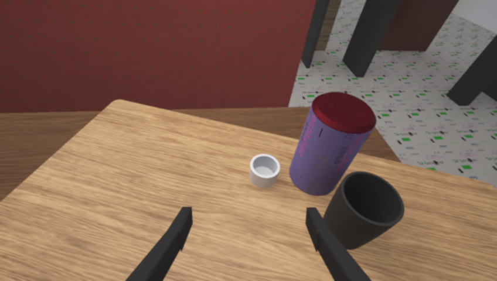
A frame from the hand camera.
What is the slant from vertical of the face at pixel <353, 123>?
about 90 deg
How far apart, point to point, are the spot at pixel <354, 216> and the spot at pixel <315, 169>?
about 7 centimeters
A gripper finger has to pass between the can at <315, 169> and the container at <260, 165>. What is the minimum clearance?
about 2 centimeters
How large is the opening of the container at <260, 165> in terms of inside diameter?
about 3 centimeters
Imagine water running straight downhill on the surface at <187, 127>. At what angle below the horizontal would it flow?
about 0 deg
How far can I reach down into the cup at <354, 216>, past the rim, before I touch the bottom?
about 7 centimeters
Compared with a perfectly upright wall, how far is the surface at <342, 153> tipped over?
about 0 deg
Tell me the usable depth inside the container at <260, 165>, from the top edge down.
about 2 centimeters
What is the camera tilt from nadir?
about 44 deg
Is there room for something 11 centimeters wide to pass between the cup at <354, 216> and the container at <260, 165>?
no
